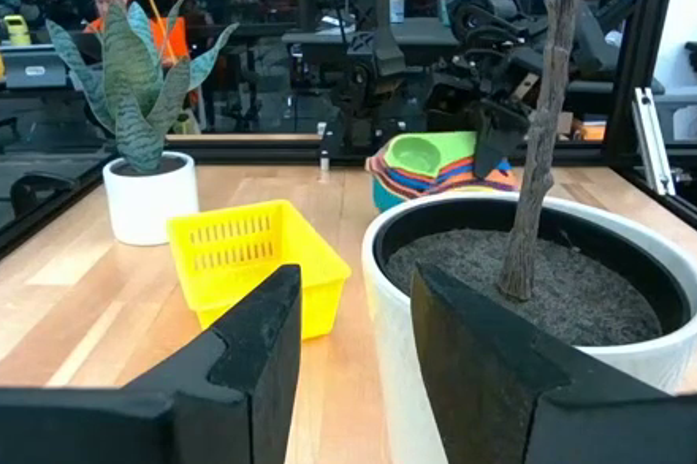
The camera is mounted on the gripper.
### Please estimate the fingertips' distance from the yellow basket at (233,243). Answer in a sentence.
The gap between the jaw tips and the yellow basket at (233,243) is about 0.374 metres.

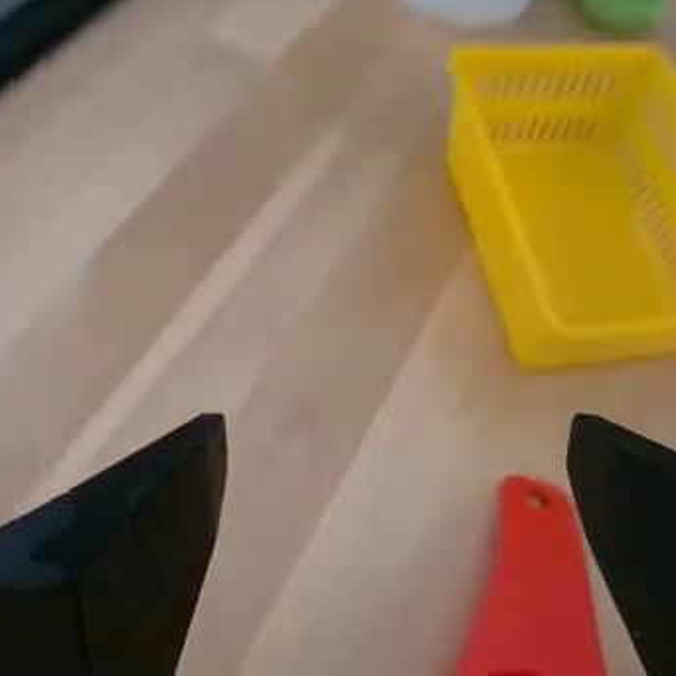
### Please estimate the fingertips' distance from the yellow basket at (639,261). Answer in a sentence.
The gap between the jaw tips and the yellow basket at (639,261) is about 0.254 metres.

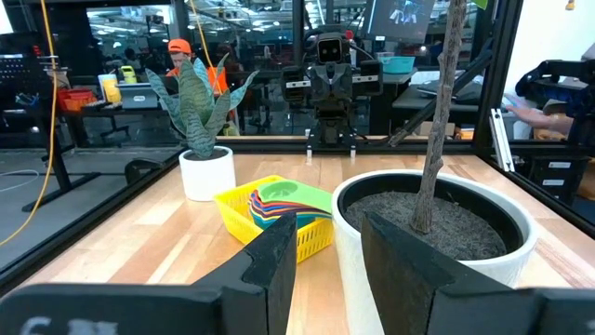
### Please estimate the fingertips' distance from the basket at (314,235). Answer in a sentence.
The gap between the jaw tips and the basket at (314,235) is about 0.263 metres.

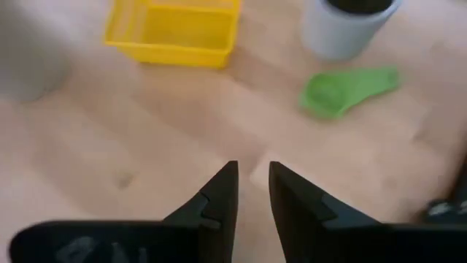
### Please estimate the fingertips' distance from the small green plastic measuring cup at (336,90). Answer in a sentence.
The gap between the jaw tips and the small green plastic measuring cup at (336,90) is about 0.216 metres.

